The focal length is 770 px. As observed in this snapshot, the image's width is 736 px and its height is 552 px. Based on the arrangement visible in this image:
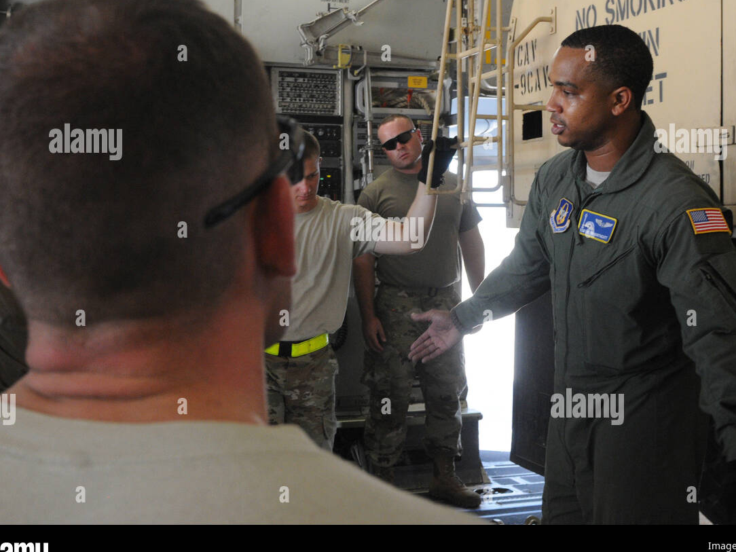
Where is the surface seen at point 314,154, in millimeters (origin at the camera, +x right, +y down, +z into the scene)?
(-255, -582, 3675)

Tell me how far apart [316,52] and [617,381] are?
3544 mm

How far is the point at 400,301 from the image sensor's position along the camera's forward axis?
15.3 ft

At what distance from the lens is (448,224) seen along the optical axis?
470 cm

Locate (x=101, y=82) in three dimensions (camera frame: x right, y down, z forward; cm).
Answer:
(-22, -16, 65)

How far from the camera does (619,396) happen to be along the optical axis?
2.29 meters

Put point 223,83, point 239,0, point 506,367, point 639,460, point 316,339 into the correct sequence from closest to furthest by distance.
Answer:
point 223,83
point 639,460
point 316,339
point 239,0
point 506,367

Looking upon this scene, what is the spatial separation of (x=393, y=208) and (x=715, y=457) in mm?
2378

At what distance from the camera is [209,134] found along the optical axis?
0.70 meters

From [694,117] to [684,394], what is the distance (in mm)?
1113

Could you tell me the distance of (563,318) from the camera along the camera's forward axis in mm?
2482

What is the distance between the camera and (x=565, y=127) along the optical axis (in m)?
2.51

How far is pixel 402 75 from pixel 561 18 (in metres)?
1.99

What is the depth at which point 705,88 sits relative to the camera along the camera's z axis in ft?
9.00

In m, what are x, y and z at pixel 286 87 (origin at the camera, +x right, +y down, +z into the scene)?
(-0.56, -1.30, 5.28)

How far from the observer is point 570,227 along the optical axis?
8.14 feet

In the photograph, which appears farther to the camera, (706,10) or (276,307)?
(706,10)

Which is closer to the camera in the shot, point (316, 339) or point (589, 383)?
point (589, 383)

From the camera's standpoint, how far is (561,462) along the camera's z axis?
2426 mm

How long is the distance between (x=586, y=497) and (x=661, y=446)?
28 centimetres

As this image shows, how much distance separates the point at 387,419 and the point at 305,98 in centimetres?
226

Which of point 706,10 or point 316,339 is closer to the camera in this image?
point 706,10

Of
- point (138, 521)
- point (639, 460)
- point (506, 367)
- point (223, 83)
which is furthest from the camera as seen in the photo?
point (506, 367)
